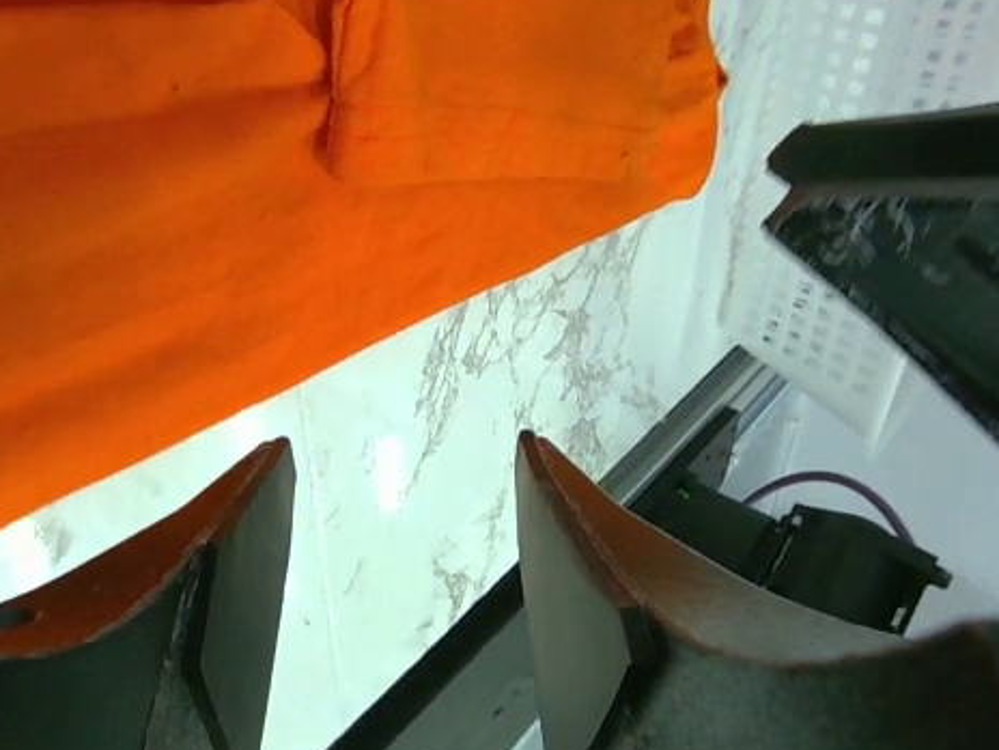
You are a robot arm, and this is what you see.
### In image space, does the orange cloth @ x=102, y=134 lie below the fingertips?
No.

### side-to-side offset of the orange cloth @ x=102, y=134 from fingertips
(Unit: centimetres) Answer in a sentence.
For the fingers to line up with the orange cloth @ x=102, y=134, the hand should shift 5.6cm left.

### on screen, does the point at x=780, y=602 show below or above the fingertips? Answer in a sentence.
In the image, the point at x=780, y=602 is below the fingertips.

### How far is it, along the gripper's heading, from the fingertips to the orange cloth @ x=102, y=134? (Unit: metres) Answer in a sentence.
The fingertips would draw even with the orange cloth @ x=102, y=134 after a forward move of 0.053m.

